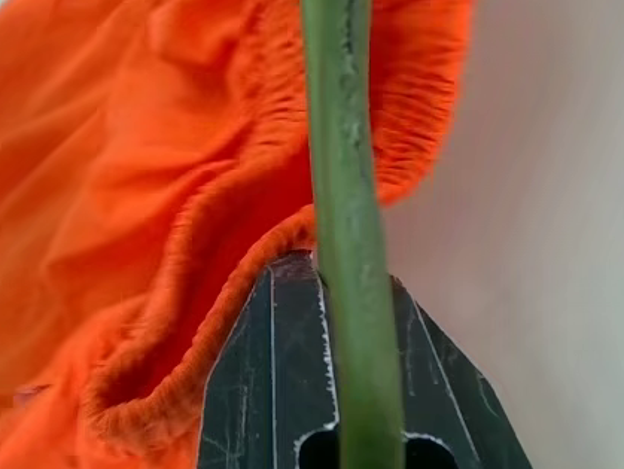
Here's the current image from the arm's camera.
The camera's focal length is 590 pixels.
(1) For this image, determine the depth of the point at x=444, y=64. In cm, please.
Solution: Estimated at 9.8 centimeters.
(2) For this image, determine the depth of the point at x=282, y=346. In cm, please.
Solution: Estimated at 6.5 centimeters.
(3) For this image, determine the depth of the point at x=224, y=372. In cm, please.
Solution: Estimated at 6.4 centimeters.
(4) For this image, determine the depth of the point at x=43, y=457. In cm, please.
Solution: Estimated at 13.8 centimeters.
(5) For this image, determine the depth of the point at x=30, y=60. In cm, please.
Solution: Estimated at 22.5 centimeters.
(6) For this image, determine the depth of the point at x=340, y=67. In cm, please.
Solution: Estimated at 6.6 centimeters.
